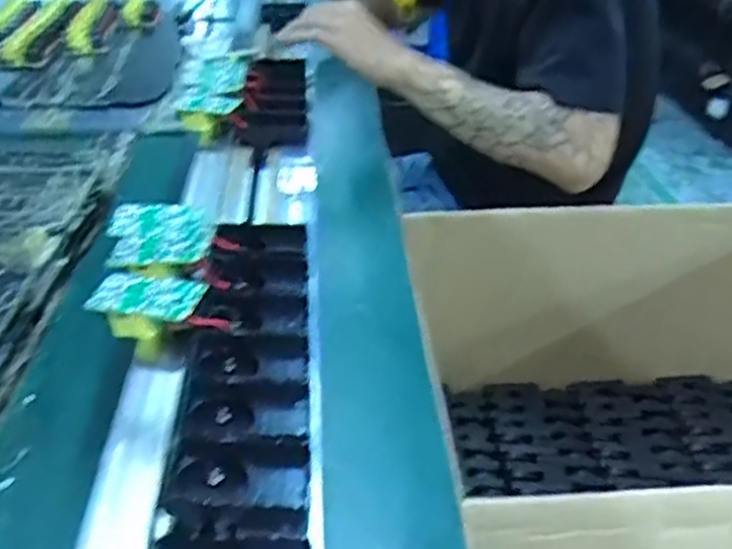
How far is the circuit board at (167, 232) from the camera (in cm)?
52.0
